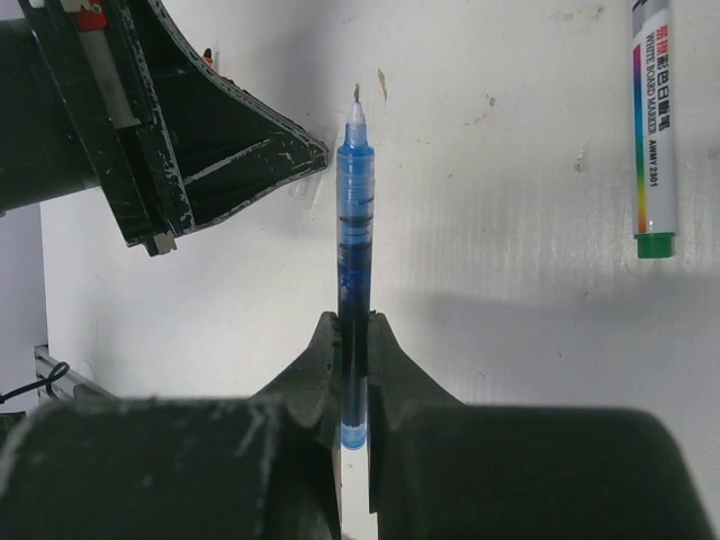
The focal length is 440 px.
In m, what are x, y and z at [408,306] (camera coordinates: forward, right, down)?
(0.200, 0.022, 0.015)

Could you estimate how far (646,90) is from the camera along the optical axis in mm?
127

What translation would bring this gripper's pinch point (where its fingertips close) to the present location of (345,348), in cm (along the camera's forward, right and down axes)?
(-2.5, -0.3, 0.4)

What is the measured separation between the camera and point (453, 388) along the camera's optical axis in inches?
7.37

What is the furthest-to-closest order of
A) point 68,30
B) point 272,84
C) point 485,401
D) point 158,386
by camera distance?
1. point 158,386
2. point 272,84
3. point 485,401
4. point 68,30

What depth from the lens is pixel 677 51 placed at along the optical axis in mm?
130

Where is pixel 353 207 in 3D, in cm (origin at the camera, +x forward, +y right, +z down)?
(10.7, -0.2, -1.6)

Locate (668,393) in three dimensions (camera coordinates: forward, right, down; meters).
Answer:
(0.136, 0.096, 0.038)

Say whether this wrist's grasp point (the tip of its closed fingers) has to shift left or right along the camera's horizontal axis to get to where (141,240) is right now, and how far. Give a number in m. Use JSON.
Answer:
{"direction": "left", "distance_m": 0.078}

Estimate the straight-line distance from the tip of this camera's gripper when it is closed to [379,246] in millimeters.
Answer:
68

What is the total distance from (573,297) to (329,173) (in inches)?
5.25

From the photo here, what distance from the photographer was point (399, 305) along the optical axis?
0.203 meters

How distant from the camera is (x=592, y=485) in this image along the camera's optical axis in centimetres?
3.0

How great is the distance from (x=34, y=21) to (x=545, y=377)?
0.631 ft

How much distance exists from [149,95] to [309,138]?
8.0 centimetres

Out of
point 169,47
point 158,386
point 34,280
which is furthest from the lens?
point 34,280

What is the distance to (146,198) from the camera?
161 millimetres

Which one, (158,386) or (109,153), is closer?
(109,153)

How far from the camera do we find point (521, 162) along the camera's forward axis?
0.533ft

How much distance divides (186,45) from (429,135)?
9.9 cm

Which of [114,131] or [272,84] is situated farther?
[272,84]

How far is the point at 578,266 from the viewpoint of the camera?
151 mm

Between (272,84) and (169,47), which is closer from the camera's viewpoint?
(169,47)

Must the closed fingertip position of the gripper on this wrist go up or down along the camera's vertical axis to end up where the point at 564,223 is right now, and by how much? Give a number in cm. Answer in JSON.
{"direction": "up", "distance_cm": 3.5}

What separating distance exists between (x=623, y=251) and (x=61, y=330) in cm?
65.9

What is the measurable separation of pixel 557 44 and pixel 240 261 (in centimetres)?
21.4

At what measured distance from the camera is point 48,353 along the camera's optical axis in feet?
2.080
